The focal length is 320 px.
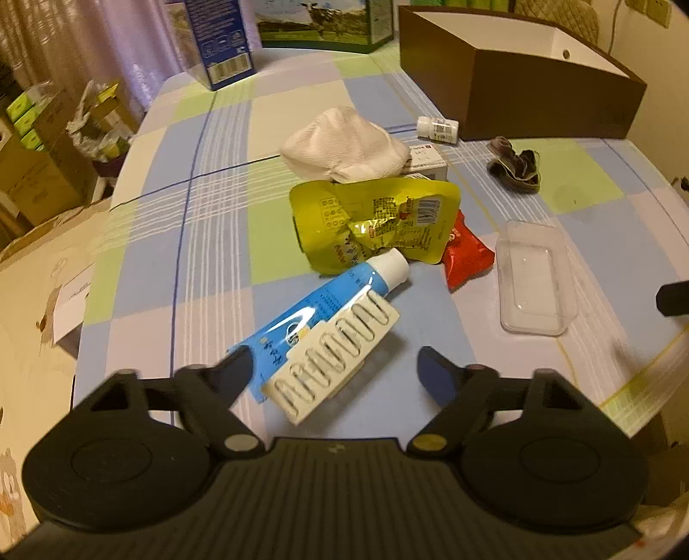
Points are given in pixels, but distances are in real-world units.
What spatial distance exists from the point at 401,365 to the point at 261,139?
1.038 feet

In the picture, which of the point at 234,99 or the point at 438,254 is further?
the point at 234,99

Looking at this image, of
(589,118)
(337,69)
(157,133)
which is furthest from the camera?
(337,69)

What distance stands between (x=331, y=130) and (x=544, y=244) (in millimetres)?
211

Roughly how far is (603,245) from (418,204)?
218 millimetres

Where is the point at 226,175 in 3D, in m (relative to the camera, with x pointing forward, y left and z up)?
(0.340, 0.126, 0.112)

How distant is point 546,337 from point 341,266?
16.8 centimetres

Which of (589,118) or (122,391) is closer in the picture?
(122,391)

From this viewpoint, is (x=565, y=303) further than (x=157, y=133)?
No

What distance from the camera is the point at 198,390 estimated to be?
0.083 metres

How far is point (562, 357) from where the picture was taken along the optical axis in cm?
19.0

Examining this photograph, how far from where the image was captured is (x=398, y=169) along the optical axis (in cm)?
25.2

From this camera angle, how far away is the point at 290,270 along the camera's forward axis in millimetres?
260

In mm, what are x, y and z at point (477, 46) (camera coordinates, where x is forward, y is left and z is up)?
(428, -253, 407)

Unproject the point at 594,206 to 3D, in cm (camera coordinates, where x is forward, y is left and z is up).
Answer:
(26.5, -28.5, 7.4)

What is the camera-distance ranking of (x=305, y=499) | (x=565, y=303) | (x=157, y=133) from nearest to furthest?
(x=305, y=499) < (x=565, y=303) < (x=157, y=133)

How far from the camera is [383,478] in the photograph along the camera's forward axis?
51mm

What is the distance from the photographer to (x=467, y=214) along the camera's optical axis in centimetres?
27.4

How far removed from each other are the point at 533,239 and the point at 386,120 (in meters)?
0.231

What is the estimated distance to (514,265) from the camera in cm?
23.9

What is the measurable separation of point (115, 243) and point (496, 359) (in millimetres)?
394

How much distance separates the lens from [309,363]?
0.164m

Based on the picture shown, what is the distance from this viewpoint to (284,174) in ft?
1.081
